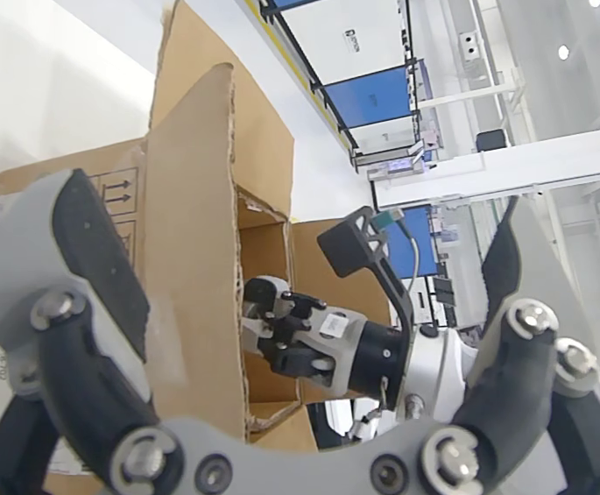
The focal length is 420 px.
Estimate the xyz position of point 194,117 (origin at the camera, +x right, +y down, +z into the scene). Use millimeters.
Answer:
(-58, -70, 221)

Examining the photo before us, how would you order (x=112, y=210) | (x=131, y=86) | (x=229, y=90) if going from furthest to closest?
(x=131, y=86), (x=112, y=210), (x=229, y=90)

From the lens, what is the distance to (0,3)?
352mm

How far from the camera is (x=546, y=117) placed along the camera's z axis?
6.835 meters

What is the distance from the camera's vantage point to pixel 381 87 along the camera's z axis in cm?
431.7

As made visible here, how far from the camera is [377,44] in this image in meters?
3.534

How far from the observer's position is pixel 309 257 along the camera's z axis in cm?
56.4

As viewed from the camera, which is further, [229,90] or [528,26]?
[528,26]

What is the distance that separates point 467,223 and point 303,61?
18.332ft

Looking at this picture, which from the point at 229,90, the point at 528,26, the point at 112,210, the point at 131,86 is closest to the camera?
the point at 229,90

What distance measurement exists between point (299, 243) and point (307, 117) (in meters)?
3.689

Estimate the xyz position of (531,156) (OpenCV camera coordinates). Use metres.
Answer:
(3.771, -1.463, 6.606)

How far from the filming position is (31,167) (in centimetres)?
32.2

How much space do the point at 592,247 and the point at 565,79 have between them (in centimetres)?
297.9

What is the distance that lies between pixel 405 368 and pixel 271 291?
0.452ft

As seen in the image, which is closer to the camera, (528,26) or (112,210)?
(112,210)

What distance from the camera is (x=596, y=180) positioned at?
6.529 meters

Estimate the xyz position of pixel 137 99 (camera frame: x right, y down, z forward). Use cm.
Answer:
(-21.9, -19.8, 54.0)

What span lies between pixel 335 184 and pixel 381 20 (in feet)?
6.872

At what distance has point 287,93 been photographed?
3495mm

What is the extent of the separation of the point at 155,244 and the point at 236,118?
0.201 metres

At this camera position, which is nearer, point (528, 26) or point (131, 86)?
point (131, 86)

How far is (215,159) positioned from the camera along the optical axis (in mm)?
204
